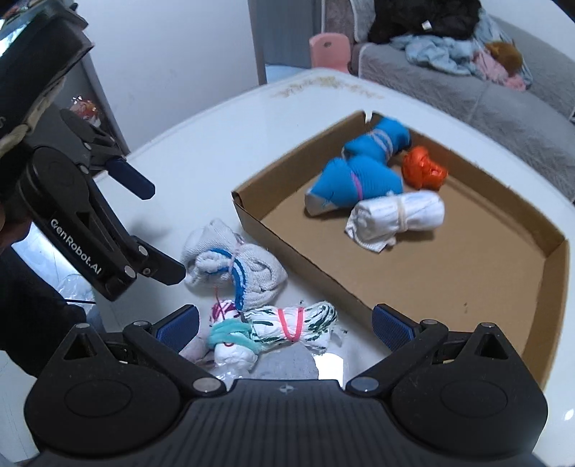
Operator: What is the distance between the camera and the point at (279, 221) in inches? Leave out the unit.
Robot: 10.5
Operator: how far away is the point at (506, 312) from the camera in this shot
In inches, please. Leave out the unit.
Robot: 7.1
Operator: Which one's nearer, the point at (351, 204) or the point at (118, 276)?
Robot: point at (118, 276)
Operator: I wonder if the point at (156, 455) is further away from the camera than the point at (335, 248). True or false?
Robot: False
Operator: Estimate how far the point at (118, 276) lies from the point at (351, 204) in the physical scene. In inches, please. Leave out the unit.
Robot: 7.7
Operator: What's the camera depth reading for the point at (317, 271) in inches? Leave out the unit.
Robot: 7.6
